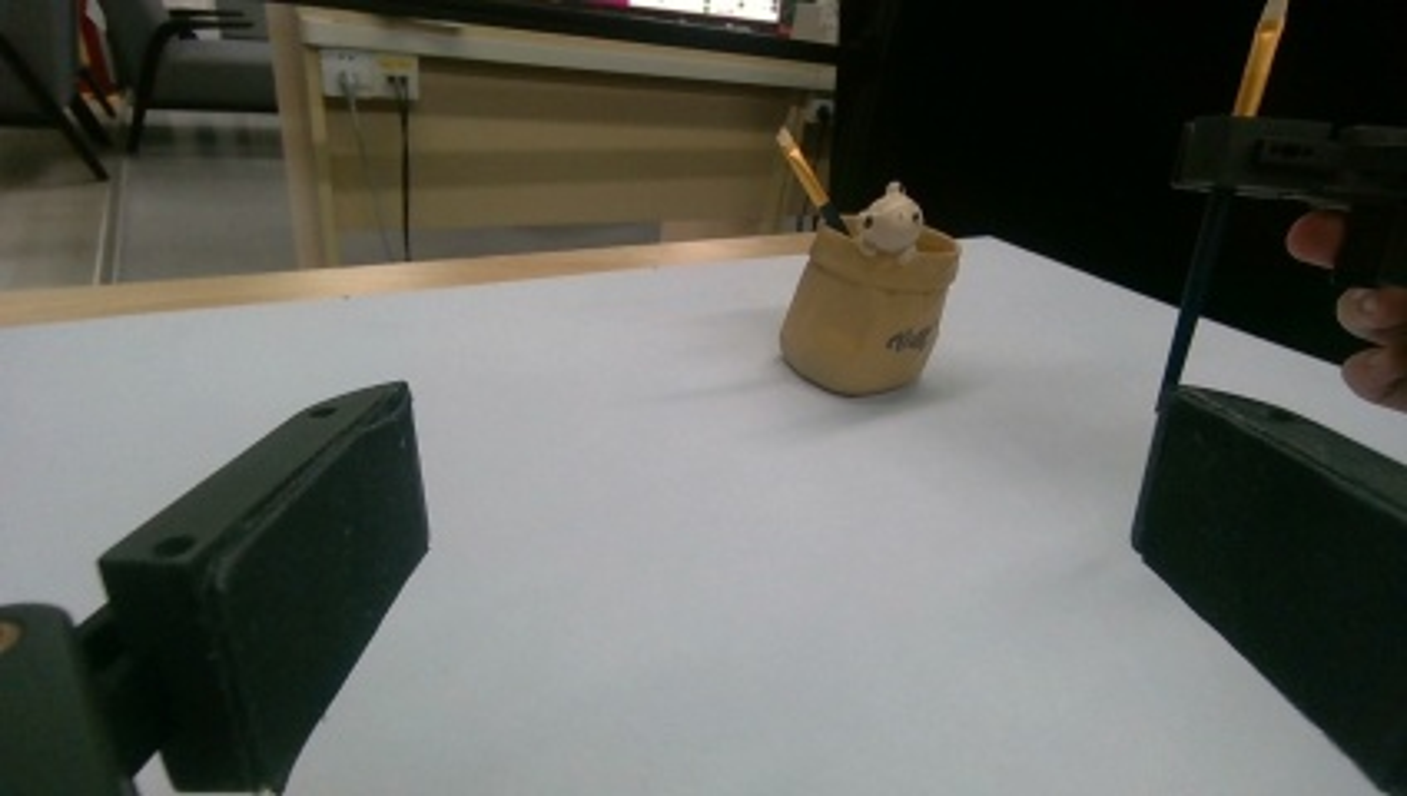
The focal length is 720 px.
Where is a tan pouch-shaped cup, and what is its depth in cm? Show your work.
Location: (867, 303)
Edge pixels: (800, 283), (939, 329)
Span in pixels = sqrt((939 - 800)^2 + (329 - 283)^2) = 146 px
Actual span ≈ 7.6 cm
Depth = focal length * actual span / span in pixels = 720 * 7.6 / 146 = 37.5 cm
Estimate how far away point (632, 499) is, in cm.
27.5
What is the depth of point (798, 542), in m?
0.267
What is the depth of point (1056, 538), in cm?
29.2
